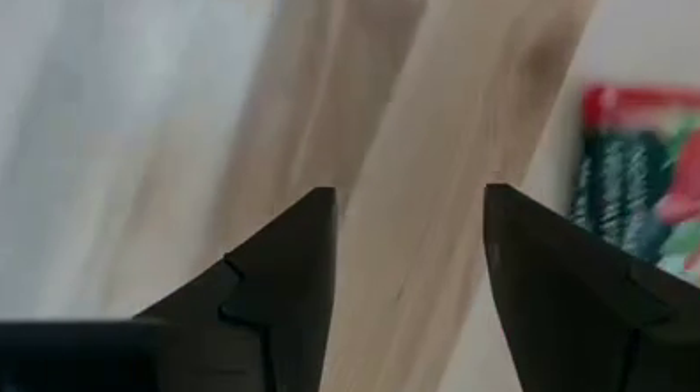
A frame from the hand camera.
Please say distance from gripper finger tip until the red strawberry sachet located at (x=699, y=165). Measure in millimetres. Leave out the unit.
102

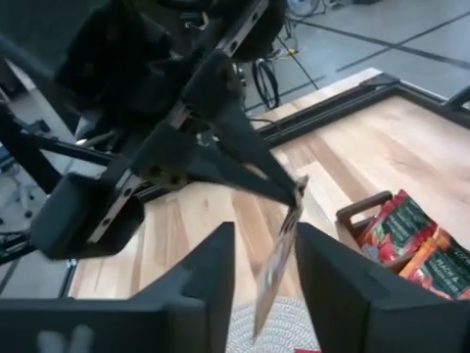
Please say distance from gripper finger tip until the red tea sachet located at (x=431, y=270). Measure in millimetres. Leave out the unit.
255

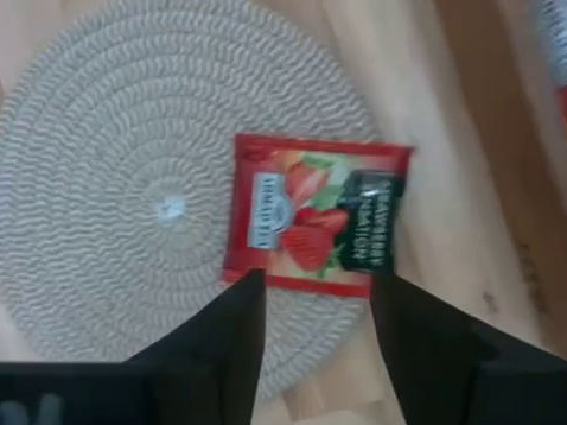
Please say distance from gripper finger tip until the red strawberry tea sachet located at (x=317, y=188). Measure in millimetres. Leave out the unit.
60

